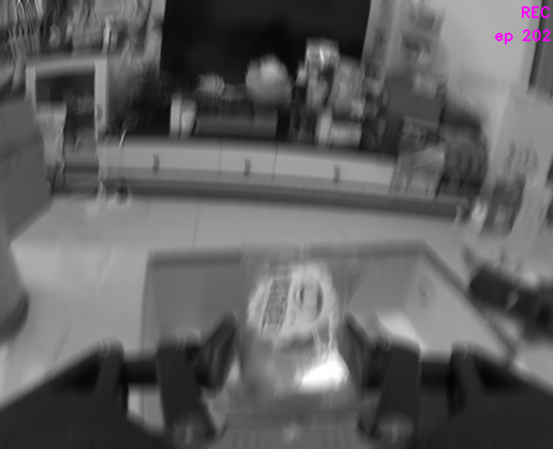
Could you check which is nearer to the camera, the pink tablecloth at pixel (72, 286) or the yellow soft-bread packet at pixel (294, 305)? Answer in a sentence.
In the depth comparison of the pink tablecloth at pixel (72, 286) and the yellow soft-bread packet at pixel (294, 305), the closer one is the yellow soft-bread packet.
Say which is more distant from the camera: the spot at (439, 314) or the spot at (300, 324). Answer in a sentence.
Measured from the camera, the farther of the spot at (439, 314) and the spot at (300, 324) is the spot at (439, 314).
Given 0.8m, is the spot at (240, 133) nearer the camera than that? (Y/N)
N
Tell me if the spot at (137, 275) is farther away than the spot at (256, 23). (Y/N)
N
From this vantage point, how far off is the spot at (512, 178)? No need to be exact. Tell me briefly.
The spot at (512, 178) is at a depth of 1.60m.
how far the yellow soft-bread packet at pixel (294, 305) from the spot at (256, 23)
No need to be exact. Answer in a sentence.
The vector from the yellow soft-bread packet at pixel (294, 305) to the spot at (256, 23) has a length of 1.70m.
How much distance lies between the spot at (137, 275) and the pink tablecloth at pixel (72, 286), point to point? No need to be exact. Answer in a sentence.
Measured point to point, the spot at (137, 275) and the pink tablecloth at pixel (72, 286) are 0.09m apart.
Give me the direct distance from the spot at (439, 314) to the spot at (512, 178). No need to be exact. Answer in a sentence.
Measured point to point, the spot at (439, 314) and the spot at (512, 178) are 1.75m apart.
